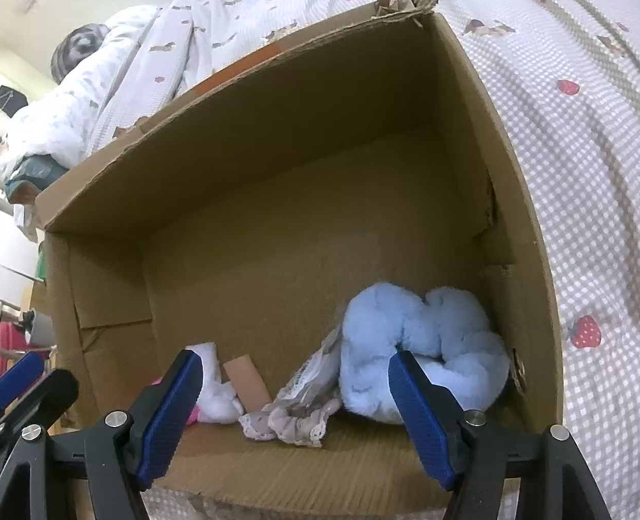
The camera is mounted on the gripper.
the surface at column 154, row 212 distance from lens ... 22.1 cm
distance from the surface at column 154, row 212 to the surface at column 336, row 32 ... 19.0 cm
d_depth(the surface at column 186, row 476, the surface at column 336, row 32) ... 3.6 cm
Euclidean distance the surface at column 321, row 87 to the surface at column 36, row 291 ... 242.0 cm
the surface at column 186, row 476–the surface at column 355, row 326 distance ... 13.0 cm
